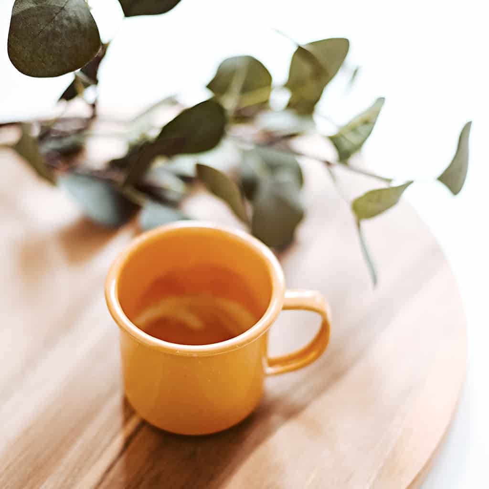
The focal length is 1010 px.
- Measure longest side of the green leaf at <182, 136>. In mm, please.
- 64 mm
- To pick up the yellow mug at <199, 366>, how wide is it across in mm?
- 99 mm
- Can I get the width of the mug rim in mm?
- 82 mm
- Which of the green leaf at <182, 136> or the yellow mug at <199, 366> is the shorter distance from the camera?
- The yellow mug
